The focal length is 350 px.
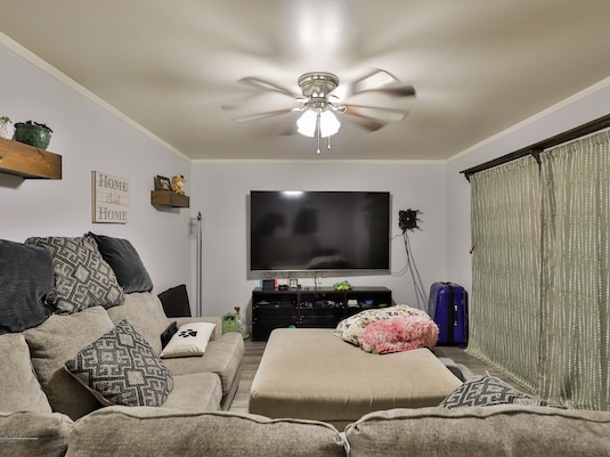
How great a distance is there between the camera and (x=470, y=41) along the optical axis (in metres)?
1.80

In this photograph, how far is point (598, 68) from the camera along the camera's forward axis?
2143 millimetres

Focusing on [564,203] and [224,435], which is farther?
[564,203]

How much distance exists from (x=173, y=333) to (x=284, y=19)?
7.91 ft

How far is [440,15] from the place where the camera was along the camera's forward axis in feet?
5.18

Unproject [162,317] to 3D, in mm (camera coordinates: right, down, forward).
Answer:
(-1170, 731, 2897)

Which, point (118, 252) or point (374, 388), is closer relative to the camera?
point (374, 388)

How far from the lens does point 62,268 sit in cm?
193

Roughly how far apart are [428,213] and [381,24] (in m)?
3.66

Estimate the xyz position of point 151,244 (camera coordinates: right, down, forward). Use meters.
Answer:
(-1.56, 0.16, 3.56)

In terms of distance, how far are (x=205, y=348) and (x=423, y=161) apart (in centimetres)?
380

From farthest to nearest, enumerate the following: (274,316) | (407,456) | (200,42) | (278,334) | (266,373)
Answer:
(274,316) > (278,334) > (266,373) > (200,42) > (407,456)

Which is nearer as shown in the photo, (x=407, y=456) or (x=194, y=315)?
(x=407, y=456)

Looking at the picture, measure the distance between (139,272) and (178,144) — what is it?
6.17 ft

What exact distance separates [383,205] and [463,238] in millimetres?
1095

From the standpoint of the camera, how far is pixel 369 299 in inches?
185

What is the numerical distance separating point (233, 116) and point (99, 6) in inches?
59.4

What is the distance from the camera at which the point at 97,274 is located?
215 centimetres

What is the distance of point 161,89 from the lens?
2.44 metres

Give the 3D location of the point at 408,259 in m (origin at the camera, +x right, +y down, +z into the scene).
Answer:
(1.47, 0.44, 4.94)

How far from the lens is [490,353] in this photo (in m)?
3.68

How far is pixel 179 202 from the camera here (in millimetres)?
3865

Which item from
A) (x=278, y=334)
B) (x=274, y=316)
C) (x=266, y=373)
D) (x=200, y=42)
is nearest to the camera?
(x=200, y=42)
